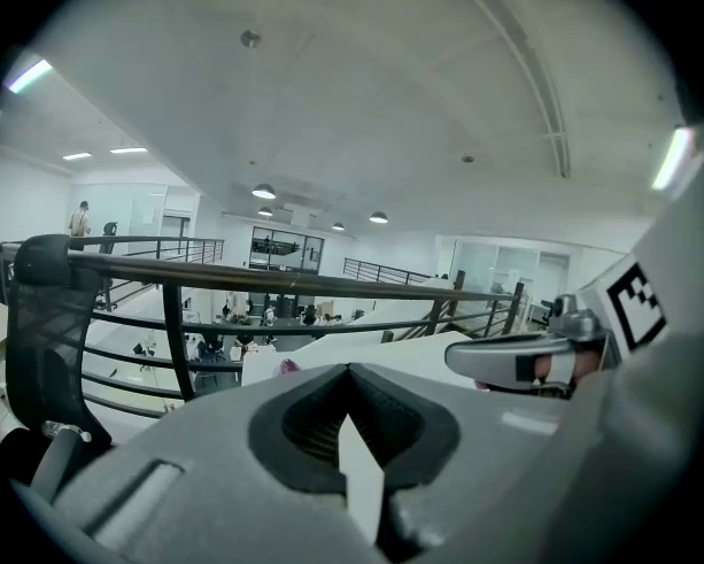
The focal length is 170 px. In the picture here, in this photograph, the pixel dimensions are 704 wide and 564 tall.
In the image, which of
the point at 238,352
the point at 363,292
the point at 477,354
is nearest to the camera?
the point at 477,354

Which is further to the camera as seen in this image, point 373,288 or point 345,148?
point 345,148

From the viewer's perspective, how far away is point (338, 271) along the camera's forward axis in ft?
20.428

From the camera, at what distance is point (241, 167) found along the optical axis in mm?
3003

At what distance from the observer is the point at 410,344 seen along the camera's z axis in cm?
76.0

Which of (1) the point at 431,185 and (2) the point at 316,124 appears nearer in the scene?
(2) the point at 316,124

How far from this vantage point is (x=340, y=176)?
12.809 ft

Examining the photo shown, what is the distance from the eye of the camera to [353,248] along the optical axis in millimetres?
6069

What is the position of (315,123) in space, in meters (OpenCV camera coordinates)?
(-0.588, -2.609, 2.224)

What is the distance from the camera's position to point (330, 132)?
2.469 meters

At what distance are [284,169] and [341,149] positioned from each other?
1.504 m

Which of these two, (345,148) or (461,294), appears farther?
(345,148)

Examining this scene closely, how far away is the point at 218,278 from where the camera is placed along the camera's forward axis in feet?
1.550

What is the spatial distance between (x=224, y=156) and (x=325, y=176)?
7.673ft

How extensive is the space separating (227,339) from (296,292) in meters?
5.107

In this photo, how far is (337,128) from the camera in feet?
7.746

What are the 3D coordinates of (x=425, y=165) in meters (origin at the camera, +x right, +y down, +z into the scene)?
(1.489, -2.342, 2.979)

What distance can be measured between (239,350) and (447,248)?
21.350ft

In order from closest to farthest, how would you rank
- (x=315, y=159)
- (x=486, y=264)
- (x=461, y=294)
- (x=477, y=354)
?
(x=477, y=354) → (x=461, y=294) → (x=315, y=159) → (x=486, y=264)

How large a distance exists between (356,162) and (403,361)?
12.969 ft

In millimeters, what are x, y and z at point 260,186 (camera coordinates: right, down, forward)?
(-1722, -1807, 2795)

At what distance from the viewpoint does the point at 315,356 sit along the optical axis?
52.3 cm

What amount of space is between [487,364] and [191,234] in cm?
499.0
